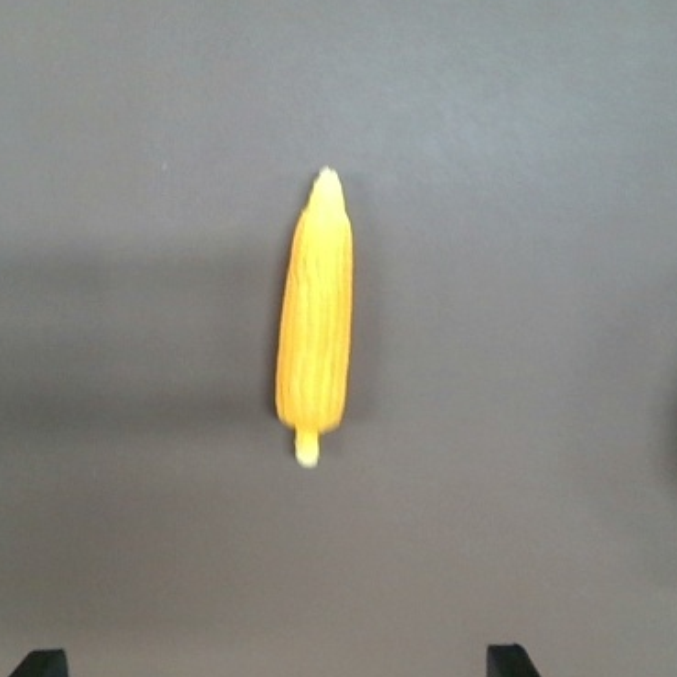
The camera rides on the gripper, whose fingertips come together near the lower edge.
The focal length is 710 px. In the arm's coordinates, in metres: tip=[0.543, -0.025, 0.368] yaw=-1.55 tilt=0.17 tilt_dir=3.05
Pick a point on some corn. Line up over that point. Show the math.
Corn: at (316, 303)
Going straight down, the gripper lands at: (316, 344)
Error right in the picture ≈ 0.001 m
Error up in the picture ≈ 0.028 m
Picture right, in the arm's axes = (cos(yaw), sin(yaw)) = (cos(-1.55), sin(-1.55)) = (0.021, -1.000)
Picture up, in the arm's axes = (-sin(yaw), cos(yaw)) = (1.000, 0.021)
Move = error right × picture right + error up × picture up = 0.001 × (0.021, -1.000) + 0.028 × (1.000, 0.021) = (0.028, 0.000) m
Target = tip + move = (0.543, -0.025) + (0.028, 0.000) = (0.571, -0.025) m
Distance to move = √(0.028² + 0.000²) = 0.028 m
Lined up already (within 0.02 m)? 0.028 ≥ 0.02, so no
